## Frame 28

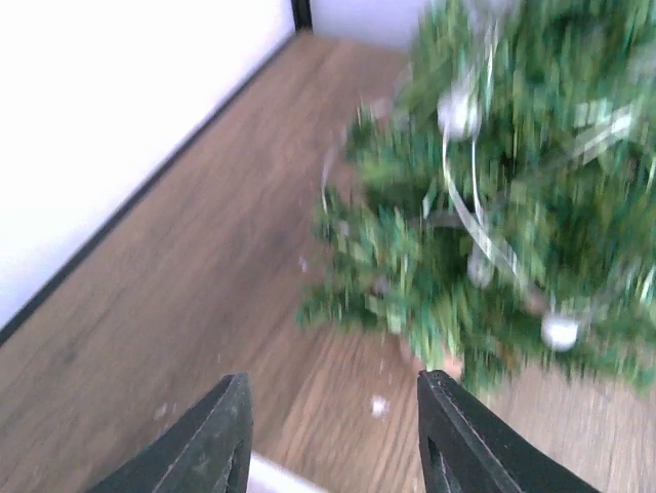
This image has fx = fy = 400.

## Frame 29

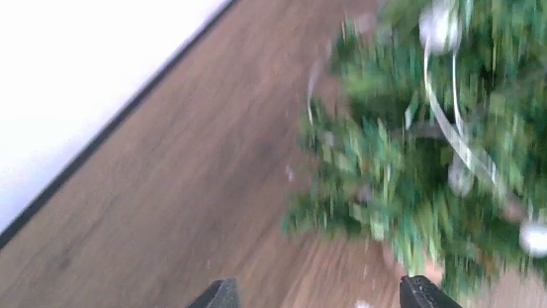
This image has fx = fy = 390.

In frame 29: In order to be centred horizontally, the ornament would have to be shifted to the left.
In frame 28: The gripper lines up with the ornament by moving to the right.
